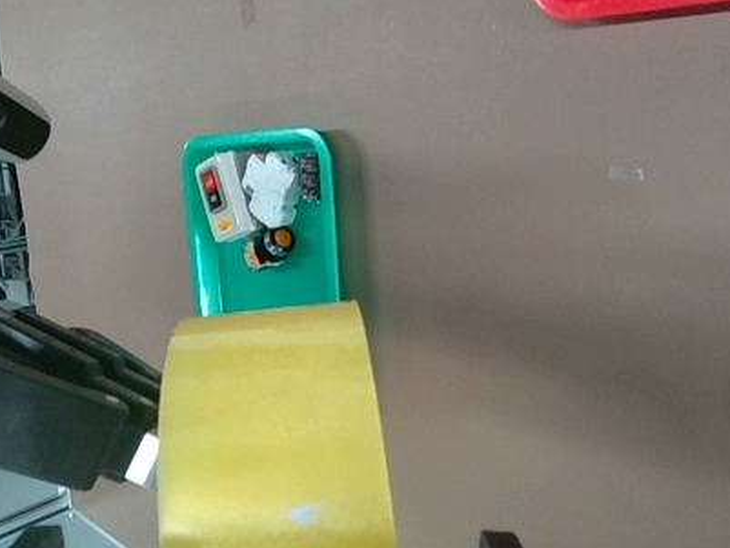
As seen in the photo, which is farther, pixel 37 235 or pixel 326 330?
pixel 37 235

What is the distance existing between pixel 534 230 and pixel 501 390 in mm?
162

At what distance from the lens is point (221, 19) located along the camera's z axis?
859mm

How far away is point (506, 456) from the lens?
699 mm

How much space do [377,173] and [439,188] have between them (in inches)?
3.12

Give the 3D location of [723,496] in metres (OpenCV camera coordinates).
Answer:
(0.285, 0.177, 0.570)

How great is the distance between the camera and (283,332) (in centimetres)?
19.0

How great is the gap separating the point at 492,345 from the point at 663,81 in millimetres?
276

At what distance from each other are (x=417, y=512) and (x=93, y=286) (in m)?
0.711

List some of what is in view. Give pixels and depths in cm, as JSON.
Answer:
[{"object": "tape", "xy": [275, 508], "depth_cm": 15.8}]

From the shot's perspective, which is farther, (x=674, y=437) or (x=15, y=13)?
(x=15, y=13)

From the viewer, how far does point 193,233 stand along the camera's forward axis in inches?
35.86

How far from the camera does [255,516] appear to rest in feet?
0.517

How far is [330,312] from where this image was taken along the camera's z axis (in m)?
0.199

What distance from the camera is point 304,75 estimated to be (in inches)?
30.89

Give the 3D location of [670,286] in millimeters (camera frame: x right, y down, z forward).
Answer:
(241, 10, 570)

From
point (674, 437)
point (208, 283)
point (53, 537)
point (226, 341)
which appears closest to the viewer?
point (53, 537)

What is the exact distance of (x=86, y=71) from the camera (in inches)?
42.76
